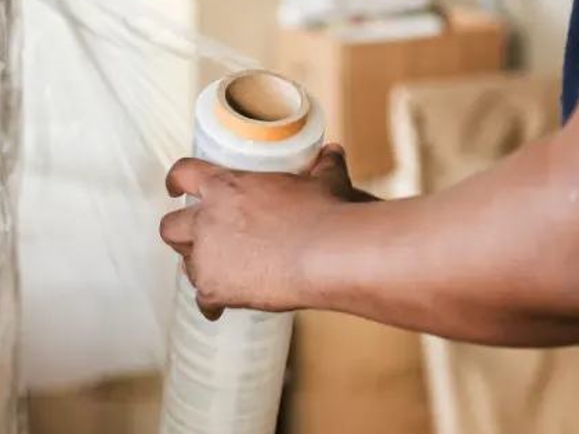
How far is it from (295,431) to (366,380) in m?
0.15

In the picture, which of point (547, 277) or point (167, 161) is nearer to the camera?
point (547, 277)

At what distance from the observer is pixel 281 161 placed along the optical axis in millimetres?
564

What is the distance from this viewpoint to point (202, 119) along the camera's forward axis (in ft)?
1.89

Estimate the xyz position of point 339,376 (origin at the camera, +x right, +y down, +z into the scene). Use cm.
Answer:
(8, 26, 160)

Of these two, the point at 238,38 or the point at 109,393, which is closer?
the point at 109,393

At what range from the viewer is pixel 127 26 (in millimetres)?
816

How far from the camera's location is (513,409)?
1413 millimetres

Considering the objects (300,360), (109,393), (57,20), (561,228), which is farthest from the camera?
(300,360)

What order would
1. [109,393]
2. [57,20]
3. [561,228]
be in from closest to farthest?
1. [561,228]
2. [57,20]
3. [109,393]

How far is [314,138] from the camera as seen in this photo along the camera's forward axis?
578mm

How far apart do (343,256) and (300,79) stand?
1.19 metres

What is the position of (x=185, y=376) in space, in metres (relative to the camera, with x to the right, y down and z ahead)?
(-0.07, 0.11, 0.67)

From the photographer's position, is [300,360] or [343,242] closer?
[343,242]

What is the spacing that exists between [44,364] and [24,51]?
582 mm

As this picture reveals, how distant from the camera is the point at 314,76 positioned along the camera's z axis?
1609 millimetres

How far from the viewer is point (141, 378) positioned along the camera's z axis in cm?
135

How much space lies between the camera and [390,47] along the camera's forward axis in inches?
62.1

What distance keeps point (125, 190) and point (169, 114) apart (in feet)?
0.28

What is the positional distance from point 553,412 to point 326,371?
365 millimetres

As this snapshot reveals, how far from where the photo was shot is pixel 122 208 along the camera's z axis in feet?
2.90

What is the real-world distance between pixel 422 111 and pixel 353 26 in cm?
22

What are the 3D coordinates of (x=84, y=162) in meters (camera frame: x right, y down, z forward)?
(-0.19, -0.05, 0.87)
